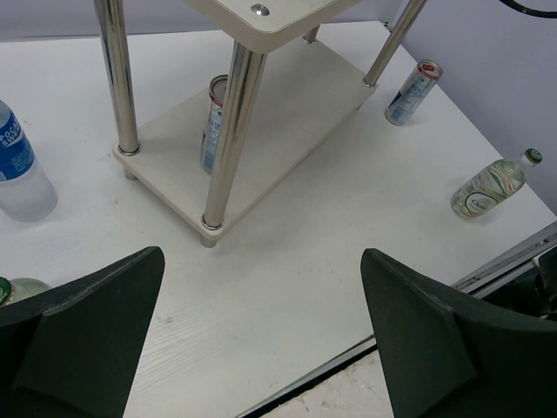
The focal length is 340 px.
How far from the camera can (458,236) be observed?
62.8 cm

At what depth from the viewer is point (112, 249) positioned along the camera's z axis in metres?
0.46

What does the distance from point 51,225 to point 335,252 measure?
0.41m

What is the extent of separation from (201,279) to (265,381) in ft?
0.51

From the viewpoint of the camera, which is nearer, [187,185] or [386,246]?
[187,185]

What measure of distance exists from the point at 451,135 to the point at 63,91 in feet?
2.60

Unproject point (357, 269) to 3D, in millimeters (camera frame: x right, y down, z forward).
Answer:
(130, 87, 538)

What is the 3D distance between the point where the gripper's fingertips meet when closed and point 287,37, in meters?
0.15

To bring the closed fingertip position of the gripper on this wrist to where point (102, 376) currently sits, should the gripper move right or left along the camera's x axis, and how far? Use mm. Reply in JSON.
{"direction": "left", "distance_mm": 44}

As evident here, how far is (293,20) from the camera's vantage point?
214mm

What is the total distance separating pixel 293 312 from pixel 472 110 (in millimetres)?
728

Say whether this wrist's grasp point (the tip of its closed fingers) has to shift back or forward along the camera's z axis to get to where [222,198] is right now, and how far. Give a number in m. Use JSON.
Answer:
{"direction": "forward", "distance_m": 0.234}

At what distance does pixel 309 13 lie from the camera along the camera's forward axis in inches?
8.78

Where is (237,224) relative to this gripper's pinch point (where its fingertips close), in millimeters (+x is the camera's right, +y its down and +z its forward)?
(-52, -1, 376)

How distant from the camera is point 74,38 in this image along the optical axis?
0.64 meters

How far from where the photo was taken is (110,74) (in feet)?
1.16

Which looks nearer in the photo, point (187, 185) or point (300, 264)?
point (187, 185)

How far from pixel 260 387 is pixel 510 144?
2.600 feet

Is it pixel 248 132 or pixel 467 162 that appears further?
pixel 467 162

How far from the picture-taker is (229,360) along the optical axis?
0.43 meters

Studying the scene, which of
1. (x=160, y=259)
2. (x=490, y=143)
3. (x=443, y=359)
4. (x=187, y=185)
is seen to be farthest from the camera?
(x=490, y=143)

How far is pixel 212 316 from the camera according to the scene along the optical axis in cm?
44.9

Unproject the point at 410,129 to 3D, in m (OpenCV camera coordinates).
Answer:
(0.300, -0.188, 0.749)

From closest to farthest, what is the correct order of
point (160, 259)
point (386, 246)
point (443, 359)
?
point (443, 359), point (160, 259), point (386, 246)

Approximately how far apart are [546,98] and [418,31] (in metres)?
0.37

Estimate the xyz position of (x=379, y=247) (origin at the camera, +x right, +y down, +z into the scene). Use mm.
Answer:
(175, 56, 570)

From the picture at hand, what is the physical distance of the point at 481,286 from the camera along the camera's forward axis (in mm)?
586
